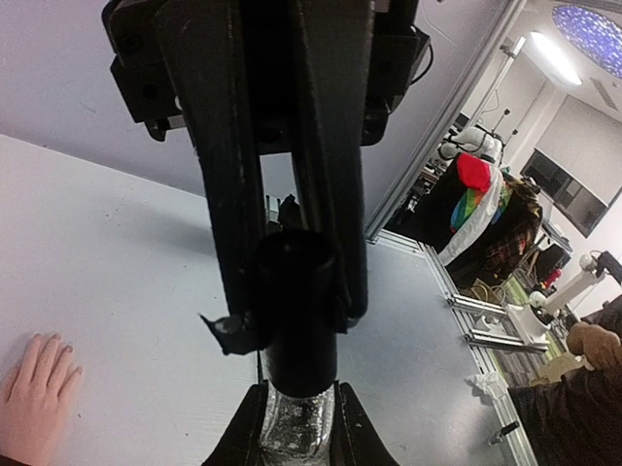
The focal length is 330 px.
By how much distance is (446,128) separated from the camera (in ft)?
2.35

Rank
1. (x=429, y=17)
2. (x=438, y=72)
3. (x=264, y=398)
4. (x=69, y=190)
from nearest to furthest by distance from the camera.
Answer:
(x=264, y=398), (x=69, y=190), (x=429, y=17), (x=438, y=72)

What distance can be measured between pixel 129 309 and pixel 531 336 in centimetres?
101.0

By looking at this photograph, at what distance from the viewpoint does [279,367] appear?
0.07 metres

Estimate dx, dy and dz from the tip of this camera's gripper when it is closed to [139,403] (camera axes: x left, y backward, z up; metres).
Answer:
(0.197, -0.234, -0.161)

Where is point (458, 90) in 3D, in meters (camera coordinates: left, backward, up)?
(-0.363, -0.670, 0.318)

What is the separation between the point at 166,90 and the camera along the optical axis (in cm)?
10.9

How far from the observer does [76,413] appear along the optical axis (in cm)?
27.6

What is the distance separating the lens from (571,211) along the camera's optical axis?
3790 mm

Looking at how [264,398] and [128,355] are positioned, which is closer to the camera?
[264,398]

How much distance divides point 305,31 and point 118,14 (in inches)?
2.31

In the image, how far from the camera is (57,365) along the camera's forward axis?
293 mm

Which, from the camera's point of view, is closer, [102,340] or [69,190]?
[102,340]

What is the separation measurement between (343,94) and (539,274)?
4.88 meters

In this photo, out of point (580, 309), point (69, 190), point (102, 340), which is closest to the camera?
point (102, 340)

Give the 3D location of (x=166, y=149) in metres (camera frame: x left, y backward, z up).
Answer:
(0.297, -0.671, 0.169)

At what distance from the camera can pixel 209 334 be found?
45.5 centimetres

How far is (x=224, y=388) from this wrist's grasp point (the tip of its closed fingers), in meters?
0.36

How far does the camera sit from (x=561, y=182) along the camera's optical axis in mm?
3931

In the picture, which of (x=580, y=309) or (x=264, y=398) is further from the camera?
(x=580, y=309)

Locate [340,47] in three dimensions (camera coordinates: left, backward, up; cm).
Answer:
(-0.8, -6.2, 3.7)

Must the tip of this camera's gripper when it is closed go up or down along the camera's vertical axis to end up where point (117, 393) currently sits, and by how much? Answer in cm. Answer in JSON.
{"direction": "down", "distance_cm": 14.9}

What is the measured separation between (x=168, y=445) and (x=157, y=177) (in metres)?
0.57

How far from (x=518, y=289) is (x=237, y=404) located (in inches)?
158.22

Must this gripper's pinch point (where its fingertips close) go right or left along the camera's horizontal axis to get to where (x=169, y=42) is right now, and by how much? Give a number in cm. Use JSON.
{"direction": "left", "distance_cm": 2.7}

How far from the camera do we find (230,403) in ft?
1.26

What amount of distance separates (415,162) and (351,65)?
2.499 feet
